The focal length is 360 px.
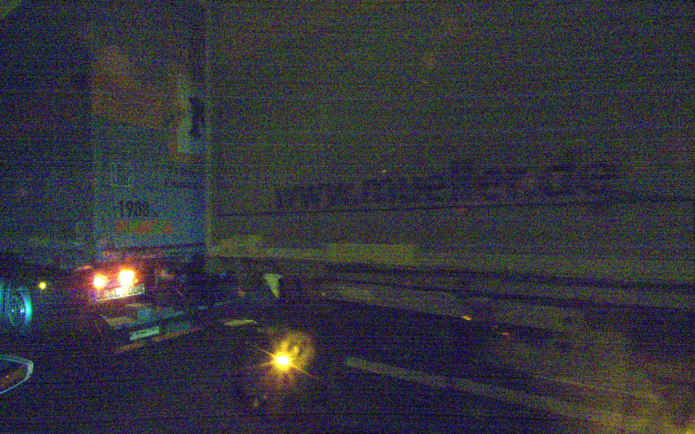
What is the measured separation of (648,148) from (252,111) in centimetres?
188

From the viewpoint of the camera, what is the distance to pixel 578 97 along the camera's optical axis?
1216 mm

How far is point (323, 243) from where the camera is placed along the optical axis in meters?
1.79

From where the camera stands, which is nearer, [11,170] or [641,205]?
[641,205]

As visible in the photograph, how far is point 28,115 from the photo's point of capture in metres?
3.94

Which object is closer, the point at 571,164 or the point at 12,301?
the point at 571,164

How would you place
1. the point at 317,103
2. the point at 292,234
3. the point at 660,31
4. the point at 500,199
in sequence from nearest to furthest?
the point at 660,31 < the point at 500,199 < the point at 317,103 < the point at 292,234

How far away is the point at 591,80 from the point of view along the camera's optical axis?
1206 mm

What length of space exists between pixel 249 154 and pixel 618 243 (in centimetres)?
184

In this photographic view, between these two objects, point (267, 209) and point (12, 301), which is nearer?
point (267, 209)

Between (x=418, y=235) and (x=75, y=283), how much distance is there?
14.9 ft

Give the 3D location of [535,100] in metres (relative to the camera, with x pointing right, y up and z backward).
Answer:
(0.68, 0.43, -1.28)

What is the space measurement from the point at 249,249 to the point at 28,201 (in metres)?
3.45

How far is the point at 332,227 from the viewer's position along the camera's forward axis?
1735mm

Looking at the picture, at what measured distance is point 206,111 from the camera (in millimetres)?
2289

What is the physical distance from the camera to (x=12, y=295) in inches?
188

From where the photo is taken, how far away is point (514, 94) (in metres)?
1.32

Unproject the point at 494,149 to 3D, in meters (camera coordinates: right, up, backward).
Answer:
(0.54, 0.26, -1.31)

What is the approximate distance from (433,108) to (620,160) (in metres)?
0.68

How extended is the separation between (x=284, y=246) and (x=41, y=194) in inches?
135

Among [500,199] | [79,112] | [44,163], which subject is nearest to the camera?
[500,199]

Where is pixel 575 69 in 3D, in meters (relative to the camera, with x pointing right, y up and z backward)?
(0.78, 0.51, -1.21)

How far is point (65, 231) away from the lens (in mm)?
3411
